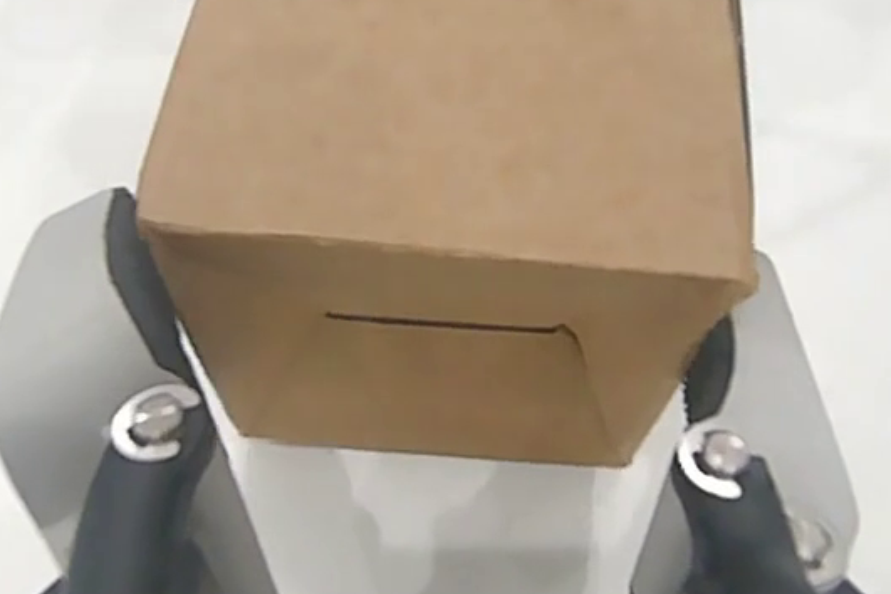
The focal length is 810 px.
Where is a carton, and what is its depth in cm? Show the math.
Location: (450, 113)
Edges: (153, 132), (752, 184)
Size in the image = √((752 - 153)² + (184 - 132)²) = 601 px
Actual size ≈ 7.6 cm
Depth = focal length × actual size / size in the image = 810 × 7.6 / 601 = 10.2 cm
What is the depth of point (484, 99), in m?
0.106
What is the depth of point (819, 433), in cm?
9.4
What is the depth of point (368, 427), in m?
0.149
